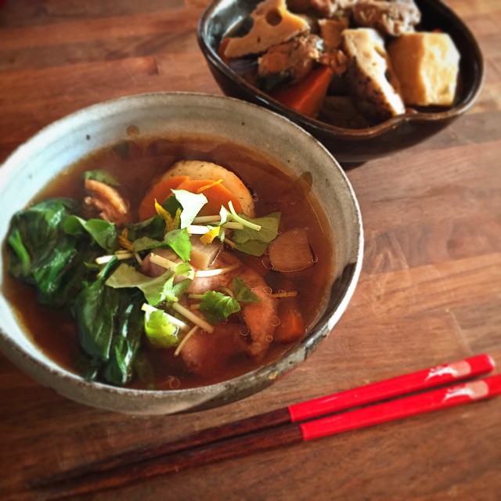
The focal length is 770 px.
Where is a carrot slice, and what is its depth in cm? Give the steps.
Location: (211, 195)
Edge pixels: (182, 182), (241, 209)
Size in the image = sqrt((241 - 182)**2 + (209 - 182)**2) = 65 px
Physical size ~ 2.8 cm
Depth = focal length * physical size / size in the image = 770 * 2.8 / 65 = 33.2 cm
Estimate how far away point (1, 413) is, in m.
0.312
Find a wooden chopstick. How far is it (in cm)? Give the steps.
Location: (286, 427)
Edge pixels: (36, 483), (499, 376)
Size in the image = sqrt((499 - 36)**2 + (483 - 376)**2) = 475 px
Physical size ~ 19.5 cm
Depth = focal length * physical size / size in the image = 770 * 19.5 / 475 = 31.6 cm
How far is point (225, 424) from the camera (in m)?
0.317
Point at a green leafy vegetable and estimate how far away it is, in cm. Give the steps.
Location: (109, 327)
Edge pixels: (104, 268), (117, 383)
Size in the image = sqrt((117 - 104)**2 + (383 - 268)**2) = 116 px
Physical size ~ 4.5 cm
Depth = focal length * physical size / size in the image = 770 * 4.5 / 116 = 29.9 cm
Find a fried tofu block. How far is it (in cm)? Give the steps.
Location: (426, 68)
Edge pixels: (411, 34), (441, 105)
Size in the image = sqrt((441 - 411)**2 + (105 - 34)**2) = 77 px
Physical size ~ 3.9 cm
Depth = focal length * physical size / size in the image = 770 * 3.9 / 77 = 39.0 cm
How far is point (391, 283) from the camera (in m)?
0.367
